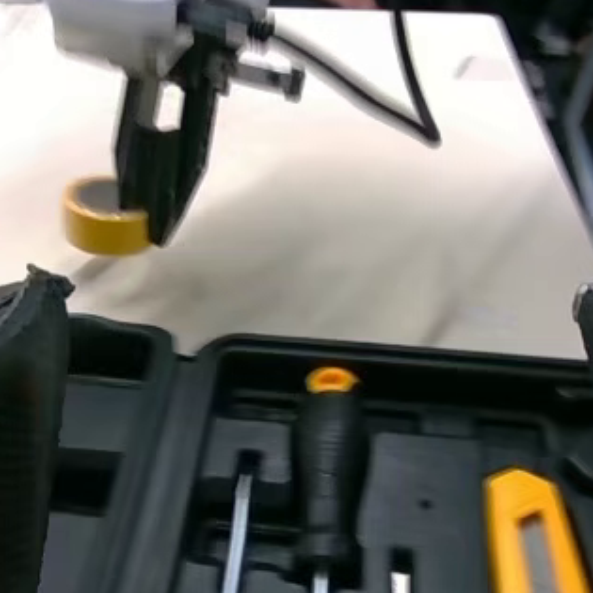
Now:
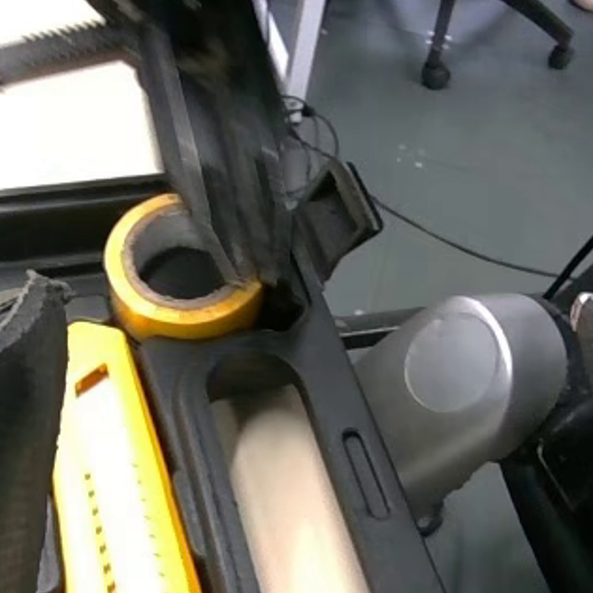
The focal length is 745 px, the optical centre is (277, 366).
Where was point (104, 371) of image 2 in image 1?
[539, 516]
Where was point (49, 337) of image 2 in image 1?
on the gripper
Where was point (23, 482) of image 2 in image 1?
on the gripper
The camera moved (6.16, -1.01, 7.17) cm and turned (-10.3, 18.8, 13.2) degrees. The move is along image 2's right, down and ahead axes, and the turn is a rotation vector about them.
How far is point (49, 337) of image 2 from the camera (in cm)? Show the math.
Same point in image 1: it moves with the camera, so can't triangulate
Depth by eye ≈ 9.0 cm
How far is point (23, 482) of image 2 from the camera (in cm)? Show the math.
Same point in image 1: it moves with the camera, so can't triangulate
Depth by eye ≈ 7.9 cm
